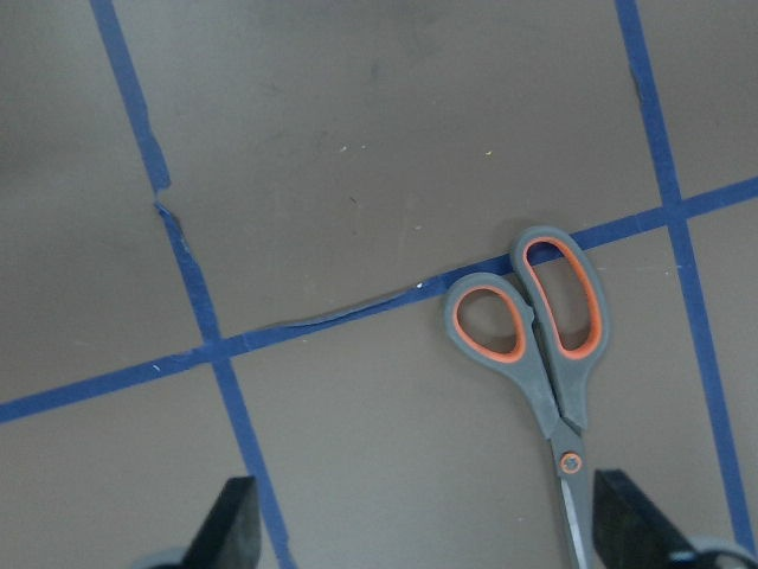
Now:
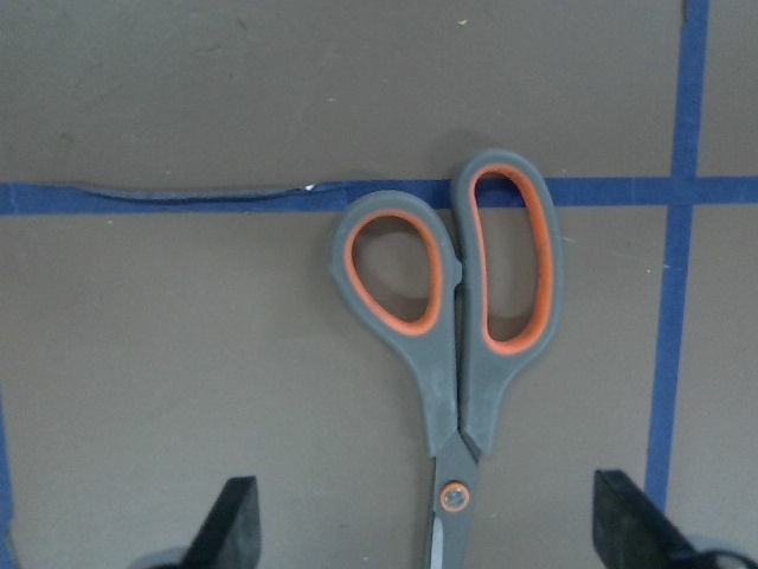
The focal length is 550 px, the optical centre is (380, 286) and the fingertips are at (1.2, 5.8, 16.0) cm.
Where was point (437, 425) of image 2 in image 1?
[545, 417]
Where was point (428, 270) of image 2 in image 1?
[510, 317]
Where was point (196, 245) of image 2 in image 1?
[359, 341]
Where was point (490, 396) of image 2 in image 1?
[577, 389]
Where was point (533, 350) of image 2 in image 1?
[598, 350]
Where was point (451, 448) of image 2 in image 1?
[559, 430]
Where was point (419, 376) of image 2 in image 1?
[524, 387]
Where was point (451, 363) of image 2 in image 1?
[543, 373]
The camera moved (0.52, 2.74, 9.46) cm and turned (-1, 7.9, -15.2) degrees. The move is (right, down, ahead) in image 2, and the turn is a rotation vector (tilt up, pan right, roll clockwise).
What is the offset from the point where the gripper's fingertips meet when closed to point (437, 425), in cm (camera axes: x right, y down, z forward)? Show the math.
Match in image 1: (545, 417)
Lens distortion: small
Without the rotation = (545, 417) rotated by (1, -7.9, 15.2) degrees = (428, 431)
Parallax in x = 428 - 437 = -9 px, too small to triangulate
Depth ≈ 19.1 cm
Right of the camera = (x - centre x) * depth / focal length = (437 - 380) * 19.1 / 550 = 2.0 cm
Down from the camera = (y - centre y) * depth / focal length = (425 - 286) * 19.1 / 550 = 4.8 cm
From the fingertips = (right, down, depth) - fingertips = (2.0, 4.8, 19.1) - (1.2, 5.8, 16.0) = (0.8, -1.0, 3.1) cm
Between the fingers? no
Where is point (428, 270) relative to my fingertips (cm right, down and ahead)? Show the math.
Match in image 1: (510, 317)
Lens distortion: small
Without the rotation = (510, 317) rotated by (1, -7.9, 15.2) degrees = (422, 329)
Parallax in y = 329 - 270 = 59 px
Pixels from centre = 329 - 286 = 43 px
Depth = (focal length * move down - pixels from centre * move ahead) / parallax = (550 * 2.74 - 43 * 9.46) / 59 = (1507 - 406.78) / 59 = 1100.22 / 59 = 18.6 cm
Right of the camera = (x - centre x) * depth / focal length = (428 - 380) * 18.6 / 550 = 1.6 cm
Down from the camera = (y - centre y) * depth / focal length = (270 - 286) * 18.6 / 550 = -0.5 cm
From the fingertips = (right, down, depth) - fingertips = (1.6, -0.5, 18.6) - (1.2, 5.8, 16.0) = (0.4, -6.3, 2.6) cm
Between the fingers? no
